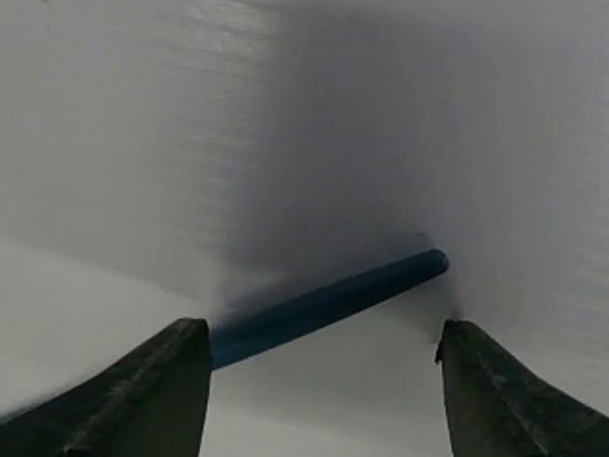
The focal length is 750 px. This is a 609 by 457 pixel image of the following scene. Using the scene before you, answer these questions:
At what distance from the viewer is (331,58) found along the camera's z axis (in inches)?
4.90

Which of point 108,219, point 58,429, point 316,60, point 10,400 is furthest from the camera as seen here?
point 10,400

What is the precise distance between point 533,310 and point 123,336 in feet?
0.298

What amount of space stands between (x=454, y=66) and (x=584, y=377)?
0.072 m

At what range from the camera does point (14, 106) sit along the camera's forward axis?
0.145 meters

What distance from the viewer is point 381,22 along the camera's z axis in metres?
0.119

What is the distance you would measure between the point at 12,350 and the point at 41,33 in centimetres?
8.5

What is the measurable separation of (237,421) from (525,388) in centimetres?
8.8

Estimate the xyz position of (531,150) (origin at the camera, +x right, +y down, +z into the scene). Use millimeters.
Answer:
(38, -13, 125)

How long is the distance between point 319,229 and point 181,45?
4.2 cm

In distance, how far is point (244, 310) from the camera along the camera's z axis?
160 mm

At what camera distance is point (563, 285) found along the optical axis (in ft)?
0.452

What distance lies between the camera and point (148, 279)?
161mm

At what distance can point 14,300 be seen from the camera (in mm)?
175

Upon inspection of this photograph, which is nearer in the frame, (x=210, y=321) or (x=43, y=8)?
(x=43, y=8)

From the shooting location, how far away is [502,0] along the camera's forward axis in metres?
0.112

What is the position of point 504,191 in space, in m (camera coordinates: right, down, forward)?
(0.035, -0.007, 0.130)

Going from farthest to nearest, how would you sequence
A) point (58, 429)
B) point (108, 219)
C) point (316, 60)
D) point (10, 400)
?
point (10, 400) > point (108, 219) > point (316, 60) > point (58, 429)

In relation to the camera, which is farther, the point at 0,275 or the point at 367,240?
the point at 0,275

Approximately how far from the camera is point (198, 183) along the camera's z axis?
14.5 cm

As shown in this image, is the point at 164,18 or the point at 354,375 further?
the point at 354,375

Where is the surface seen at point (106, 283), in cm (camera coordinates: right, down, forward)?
(-4.3, 1.2, 16.5)

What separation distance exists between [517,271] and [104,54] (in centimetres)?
8.4
